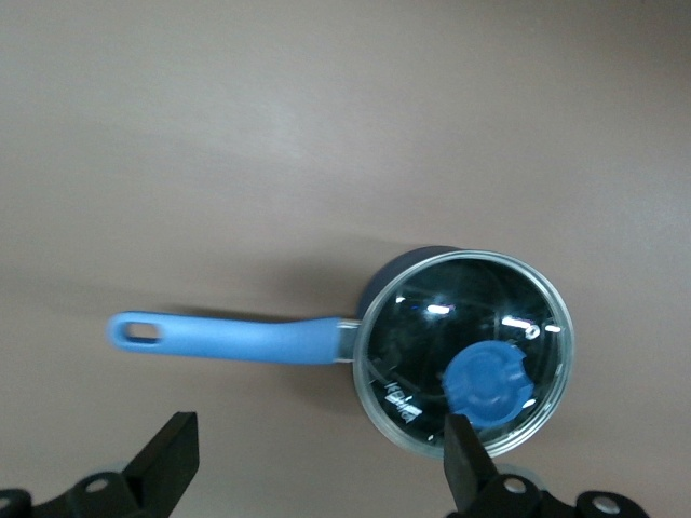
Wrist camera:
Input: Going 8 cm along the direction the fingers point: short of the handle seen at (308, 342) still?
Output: Yes.
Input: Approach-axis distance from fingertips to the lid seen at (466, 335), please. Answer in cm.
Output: 16.1
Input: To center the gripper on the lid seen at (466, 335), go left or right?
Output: right
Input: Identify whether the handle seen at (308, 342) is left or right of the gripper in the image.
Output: left
